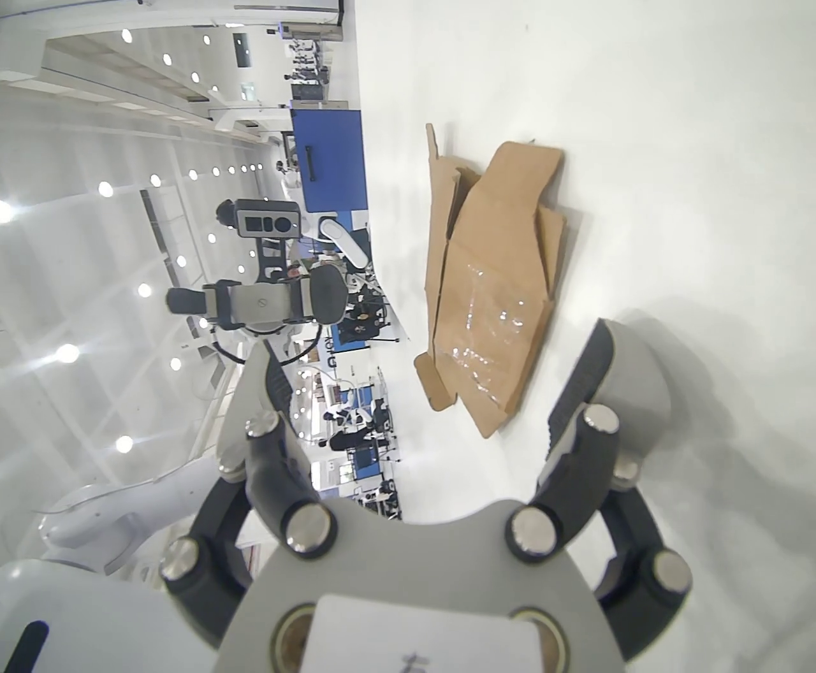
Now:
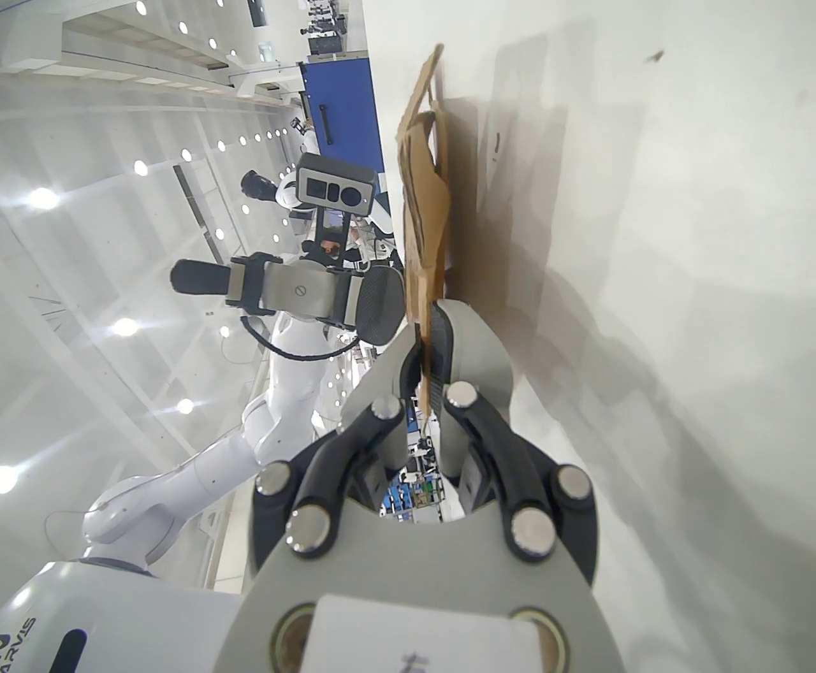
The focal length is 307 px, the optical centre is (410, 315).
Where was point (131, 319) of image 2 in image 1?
[74, 345]
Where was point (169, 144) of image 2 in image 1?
[139, 168]
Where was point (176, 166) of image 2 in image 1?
[143, 190]
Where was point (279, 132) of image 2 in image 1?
[254, 167]
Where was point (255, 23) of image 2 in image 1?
[239, 63]
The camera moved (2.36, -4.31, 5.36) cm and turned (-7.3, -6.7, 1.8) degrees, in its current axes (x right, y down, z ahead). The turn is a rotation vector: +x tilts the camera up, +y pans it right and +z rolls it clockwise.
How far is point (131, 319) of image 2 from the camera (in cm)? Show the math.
In image 1: (74, 345)
Lens distortion: too large to triangulate
Depth: about 384.5 cm
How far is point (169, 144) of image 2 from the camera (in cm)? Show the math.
In image 1: (139, 168)
Lens distortion: too large to triangulate
Depth: about 462.3 cm
